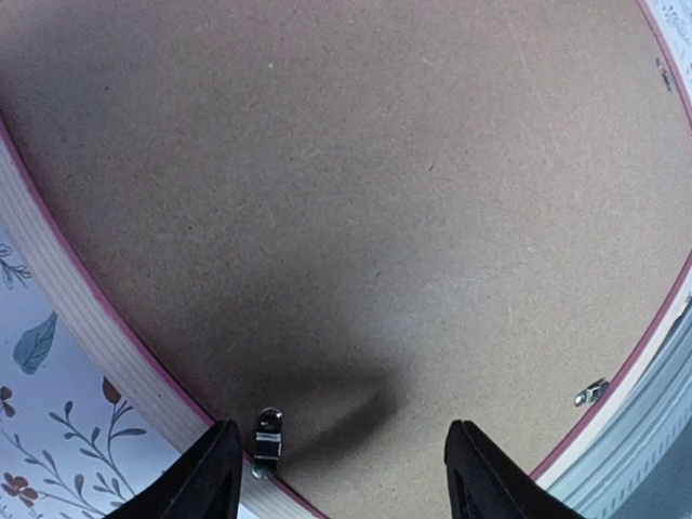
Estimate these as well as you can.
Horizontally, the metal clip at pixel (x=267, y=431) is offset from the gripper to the left.
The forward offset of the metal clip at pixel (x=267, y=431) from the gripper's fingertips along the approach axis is 0.007 m.
